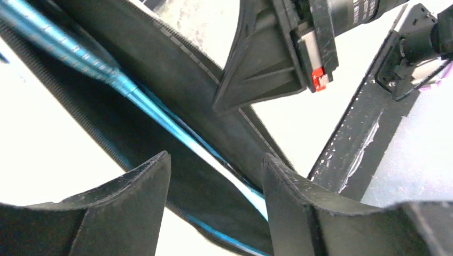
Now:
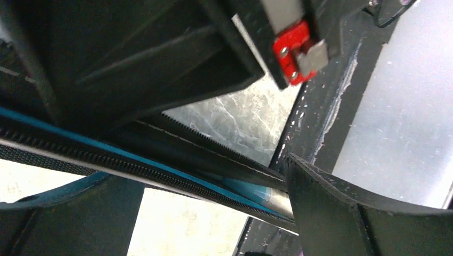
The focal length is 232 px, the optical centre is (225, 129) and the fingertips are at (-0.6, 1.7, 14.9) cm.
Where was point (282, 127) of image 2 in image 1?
[314, 163]
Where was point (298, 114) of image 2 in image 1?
[327, 155]
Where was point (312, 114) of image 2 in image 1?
[338, 158]
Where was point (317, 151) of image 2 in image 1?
[340, 190]
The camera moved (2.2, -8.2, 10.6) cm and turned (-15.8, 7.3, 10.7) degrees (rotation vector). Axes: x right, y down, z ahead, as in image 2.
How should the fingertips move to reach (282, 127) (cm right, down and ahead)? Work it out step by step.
In image 1: (314, 163)
Lens distortion: small
With the camera's turn undone = (314, 163) rotated by (15.8, -7.3, -10.7) degrees = (281, 85)
Disparity in y = 85 - 127 = -42 px
Pixels from centre = 85 - 129 = -44 px
Depth = (focal length * move down - pixels from centre * move ahead) / disparity = (232 * (-8.2) - (-44) * 10.6) / (-42) = (-1902.4 - (-466.4)) / (-42) = -1436 / (-42) = 34.2 cm
Right of the camera = (x - centre x) * depth / focal length = (282 - 225) * 34.2 / 232 = 8.4 cm
Down from the camera = (y - centre y) * depth / focal length = (127 - 129) * 34.2 / 232 = -0.3 cm
From the fingertips = (right, down, depth) - fingertips = (8.4, -0.3, 34.2) - (-0.6, 1.7, 14.9) = (9.0, -2.0, 19.3) cm
Between the fingers? no
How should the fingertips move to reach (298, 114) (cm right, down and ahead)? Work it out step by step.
In image 1: (327, 155)
Lens distortion: small
With the camera's turn undone = (327, 155) rotated by (15.8, -7.3, -10.7) degrees = (292, 75)
Disparity in y = 75 - 114 = -39 px
Pixels from centre = 75 - 129 = -54 px
Depth = (focal length * move down - pixels from centre * move ahead) / disparity = (232 * (-8.2) - (-54) * 10.6) / (-39) = (-1902.4 - (-572.4)) / (-39) = -1330 / (-39) = 34.1 cm
Right of the camera = (x - centre x) * depth / focal length = (298 - 225) * 34.1 / 232 = 10.7 cm
Down from the camera = (y - centre y) * depth / focal length = (114 - 129) * 34.1 / 232 = -2.2 cm
From the fingertips = (right, down, depth) - fingertips = (10.7, -2.2, 34.1) - (-0.6, 1.7, 14.9) = (11.3, -3.9, 19.2) cm
Between the fingers? no
